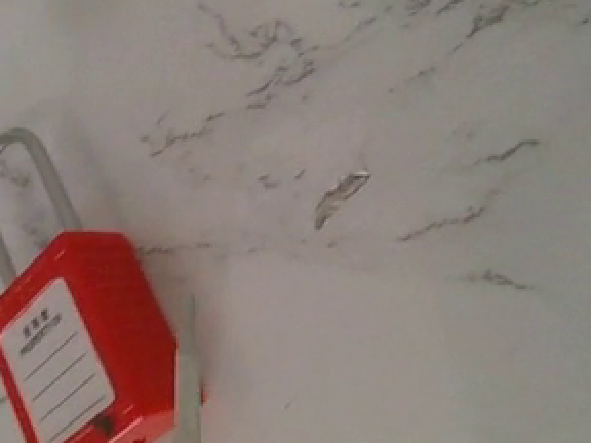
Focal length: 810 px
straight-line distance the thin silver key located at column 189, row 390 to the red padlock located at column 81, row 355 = 8 centimeters
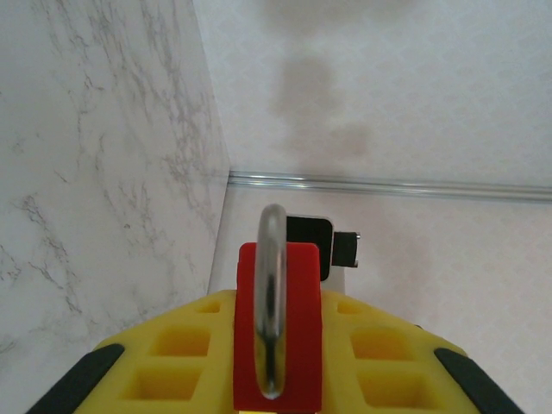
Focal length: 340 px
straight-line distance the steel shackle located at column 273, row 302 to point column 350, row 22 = 60 centimeters
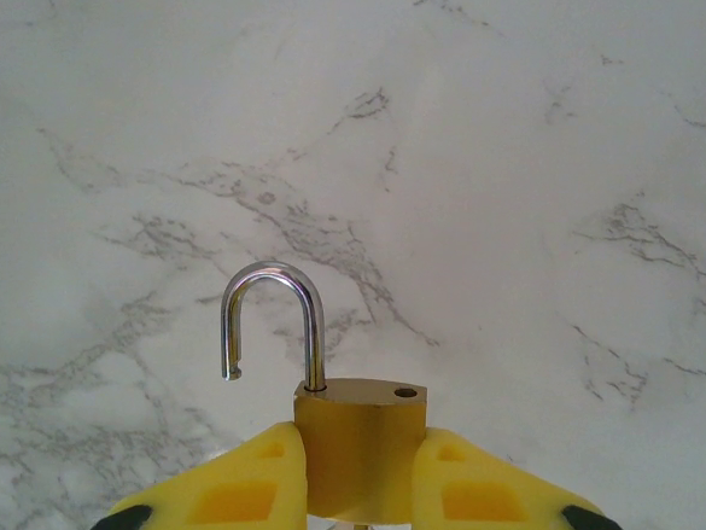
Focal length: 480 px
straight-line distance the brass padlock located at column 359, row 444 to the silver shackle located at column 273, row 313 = 8 centimeters
